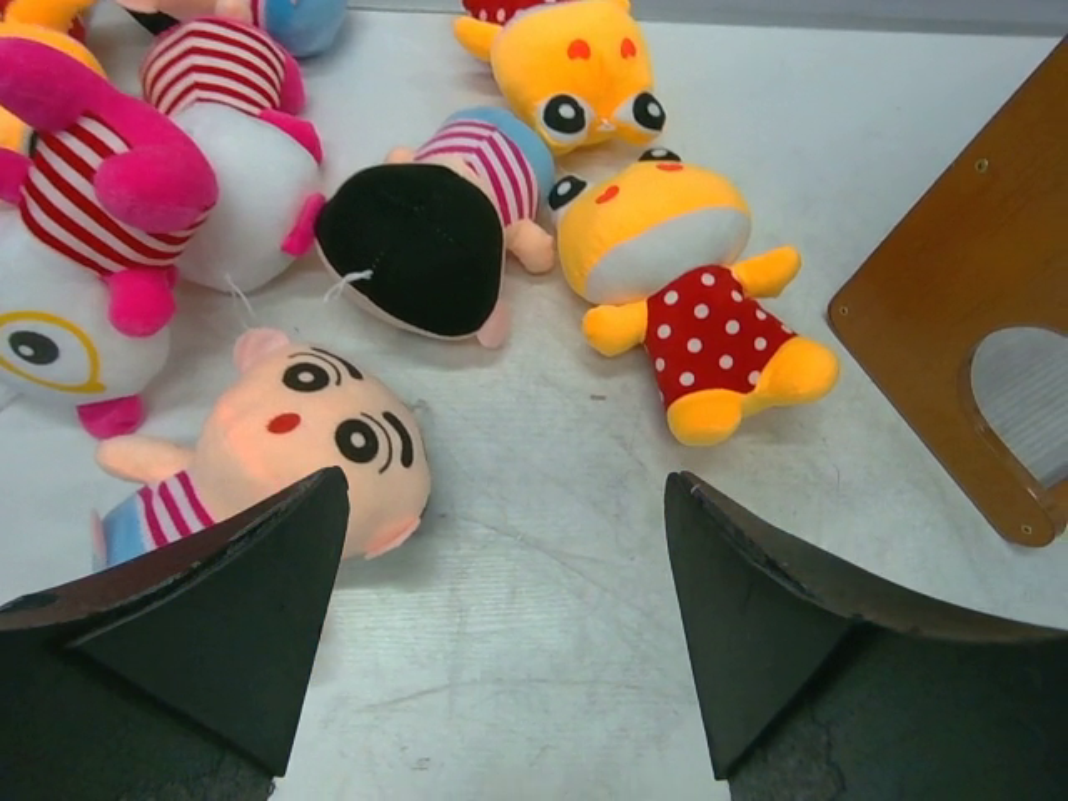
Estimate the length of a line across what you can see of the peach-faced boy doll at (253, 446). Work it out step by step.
Physical span ≈ 15.8 cm
Endpoints: (97, 453), (422, 439)
Span in pixels = √((422 - 97)² + (453 - 439)²) = 325 px
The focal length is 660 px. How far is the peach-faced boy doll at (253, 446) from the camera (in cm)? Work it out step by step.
Depth = focal length · physical span / span in pixels = 660 · 15.8 / 325 = 32.1 cm
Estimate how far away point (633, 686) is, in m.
0.355
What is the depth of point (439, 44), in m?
0.532
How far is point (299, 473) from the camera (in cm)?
29.1
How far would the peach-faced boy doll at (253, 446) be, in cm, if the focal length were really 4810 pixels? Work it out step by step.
Depth = focal length · physical span / span in pixels = 4810 · 15.8 / 325 = 233.8 cm
